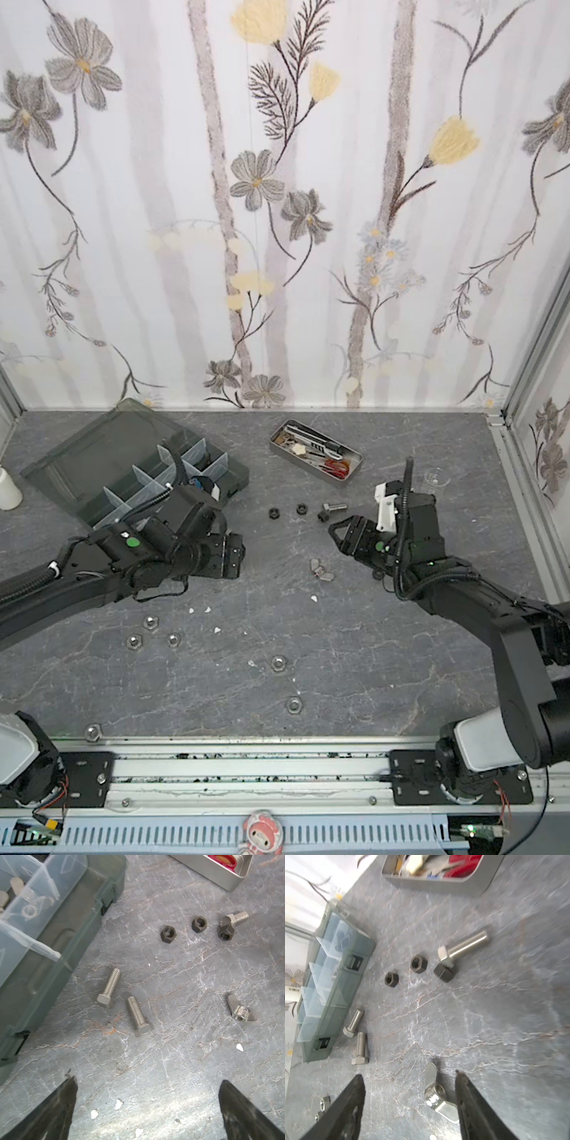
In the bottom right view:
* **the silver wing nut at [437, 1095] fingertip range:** 9 cm.
